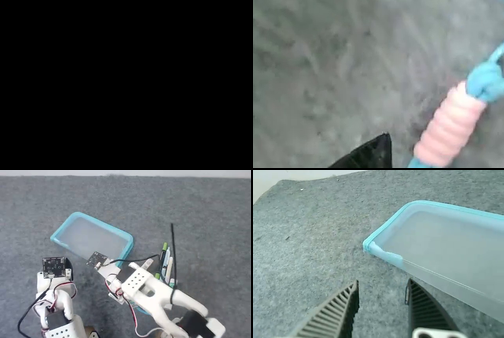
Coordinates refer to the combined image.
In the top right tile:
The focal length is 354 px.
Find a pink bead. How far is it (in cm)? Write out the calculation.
Pixel: (450, 125)
Edges: (429, 164), (469, 96)
Apparent span = √((469 − 429)² + (164 − 96)²) = 79 px
True span ≈ 3.2 cm
Distance = focal length × true span / apparent span = 354 × 3.2 / 79 = 14.3 cm
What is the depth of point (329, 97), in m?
0.140
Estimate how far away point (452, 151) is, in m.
0.140
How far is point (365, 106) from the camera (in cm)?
14.1
